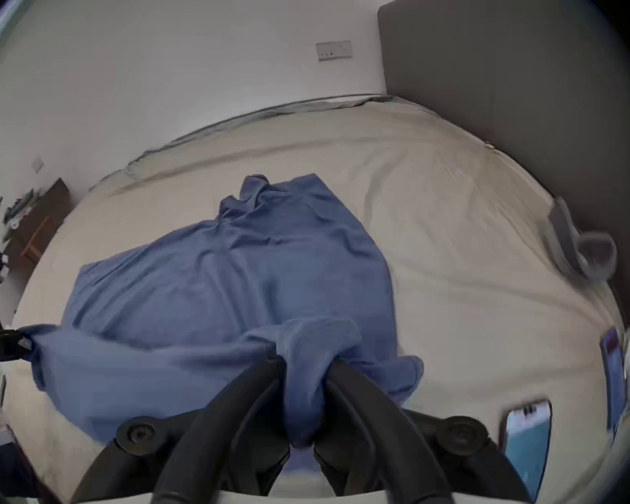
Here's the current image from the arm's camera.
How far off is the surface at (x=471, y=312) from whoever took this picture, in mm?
188 mm
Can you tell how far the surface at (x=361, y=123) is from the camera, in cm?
54.1 cm
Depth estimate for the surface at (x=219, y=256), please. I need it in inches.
10.9 in
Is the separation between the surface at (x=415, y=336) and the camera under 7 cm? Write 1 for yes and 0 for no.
0
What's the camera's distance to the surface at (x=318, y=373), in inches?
3.1 in
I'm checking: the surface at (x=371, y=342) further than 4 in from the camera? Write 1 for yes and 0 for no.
1
